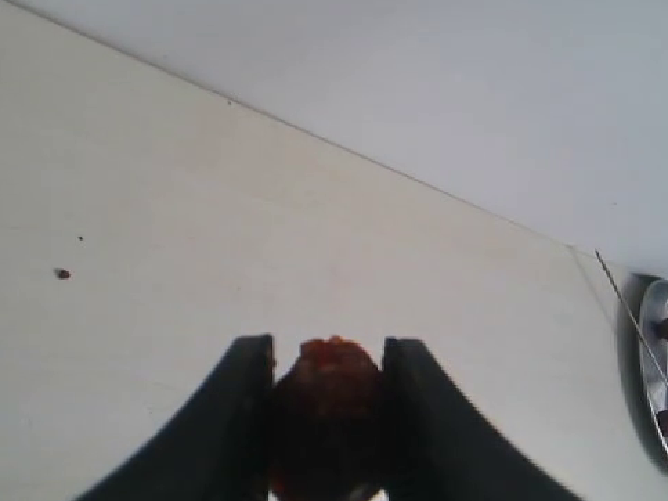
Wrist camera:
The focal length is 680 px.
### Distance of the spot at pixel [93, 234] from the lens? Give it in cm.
roughly 30 cm

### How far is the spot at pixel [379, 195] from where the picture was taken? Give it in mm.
roughly 451 mm

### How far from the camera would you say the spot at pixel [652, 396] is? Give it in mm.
roughly 688 mm

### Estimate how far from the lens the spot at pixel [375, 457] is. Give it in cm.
roughly 11 cm

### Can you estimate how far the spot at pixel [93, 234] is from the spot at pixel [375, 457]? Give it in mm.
roughly 223 mm

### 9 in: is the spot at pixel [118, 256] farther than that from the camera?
yep

